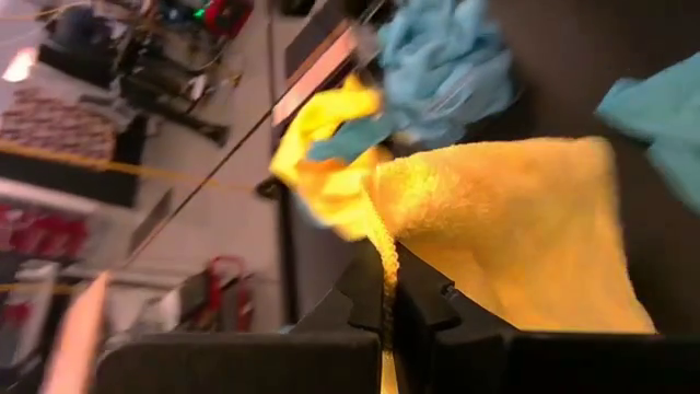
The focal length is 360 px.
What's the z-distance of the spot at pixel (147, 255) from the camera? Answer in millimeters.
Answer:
4127 mm.
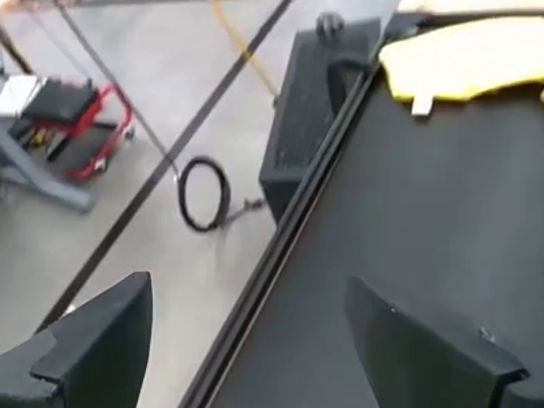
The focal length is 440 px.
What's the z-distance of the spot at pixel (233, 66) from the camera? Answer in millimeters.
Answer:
2419 mm.
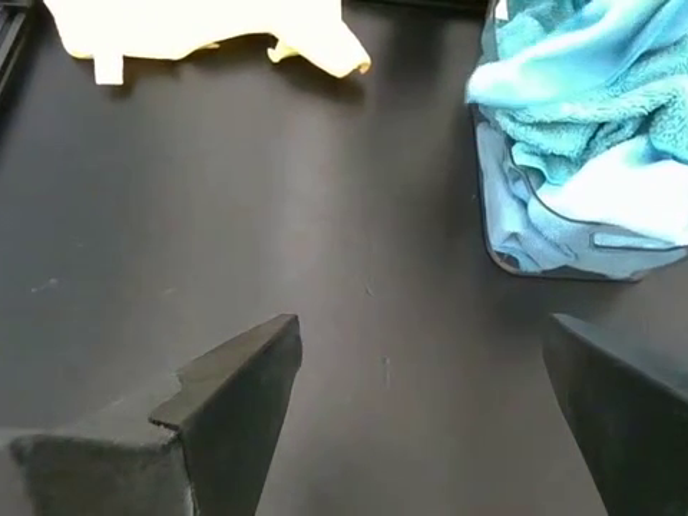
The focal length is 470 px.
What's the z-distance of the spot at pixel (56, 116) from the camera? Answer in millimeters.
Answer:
403 mm.
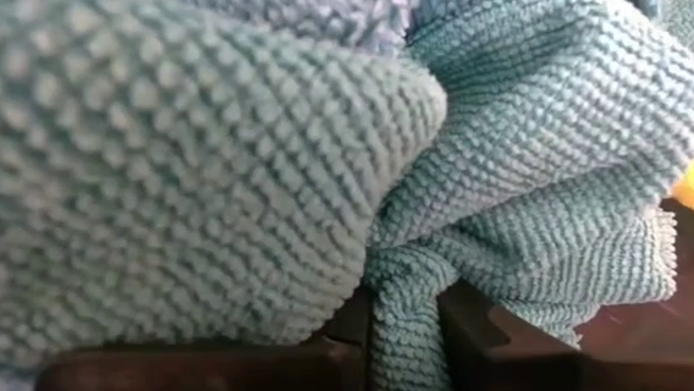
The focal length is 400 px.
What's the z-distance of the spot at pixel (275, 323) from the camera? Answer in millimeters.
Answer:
65 mm.
